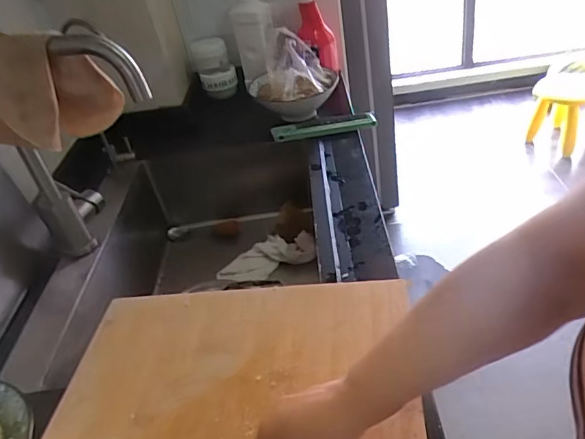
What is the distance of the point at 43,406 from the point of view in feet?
1.929

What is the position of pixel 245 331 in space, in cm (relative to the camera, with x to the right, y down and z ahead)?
(-5.5, 13.5, 59.0)

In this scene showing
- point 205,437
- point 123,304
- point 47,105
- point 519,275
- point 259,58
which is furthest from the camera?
point 259,58

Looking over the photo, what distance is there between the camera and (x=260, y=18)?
3.442 ft

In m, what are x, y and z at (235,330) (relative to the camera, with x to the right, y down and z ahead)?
(-0.068, 0.134, 0.594)

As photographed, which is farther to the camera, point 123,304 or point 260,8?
point 260,8

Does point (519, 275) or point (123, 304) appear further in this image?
point (123, 304)

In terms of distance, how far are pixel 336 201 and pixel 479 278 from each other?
0.495 meters

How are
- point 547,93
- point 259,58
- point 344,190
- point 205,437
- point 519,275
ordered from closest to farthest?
1. point 519,275
2. point 205,437
3. point 344,190
4. point 259,58
5. point 547,93

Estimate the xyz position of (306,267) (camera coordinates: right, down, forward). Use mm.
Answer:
(30, 95, 963)

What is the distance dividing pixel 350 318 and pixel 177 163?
1.969ft

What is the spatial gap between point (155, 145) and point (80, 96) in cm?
31.8

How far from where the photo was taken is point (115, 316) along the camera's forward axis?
640 millimetres

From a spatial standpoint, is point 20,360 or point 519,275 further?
point 20,360

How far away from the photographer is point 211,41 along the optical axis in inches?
43.85

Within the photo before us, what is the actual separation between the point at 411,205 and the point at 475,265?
1992mm

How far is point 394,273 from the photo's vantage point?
677mm

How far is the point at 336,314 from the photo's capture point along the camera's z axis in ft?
1.950

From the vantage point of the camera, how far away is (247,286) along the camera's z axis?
2.192 ft

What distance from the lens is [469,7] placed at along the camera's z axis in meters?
2.451

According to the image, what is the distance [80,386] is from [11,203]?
348 mm

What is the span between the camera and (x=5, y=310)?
68.0cm

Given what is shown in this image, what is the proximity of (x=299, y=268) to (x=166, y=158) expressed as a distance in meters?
0.352
